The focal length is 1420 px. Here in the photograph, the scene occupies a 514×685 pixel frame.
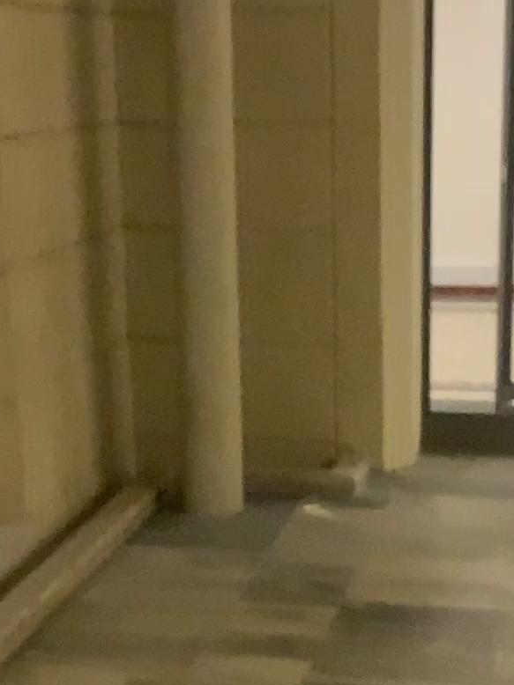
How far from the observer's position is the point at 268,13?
504 centimetres

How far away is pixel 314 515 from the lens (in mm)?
4780

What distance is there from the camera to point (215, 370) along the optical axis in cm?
473

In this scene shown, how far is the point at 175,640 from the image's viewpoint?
12.4 feet

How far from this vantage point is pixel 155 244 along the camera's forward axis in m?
4.80

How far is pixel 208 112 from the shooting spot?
461cm

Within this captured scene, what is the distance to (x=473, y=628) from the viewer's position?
3.80 metres
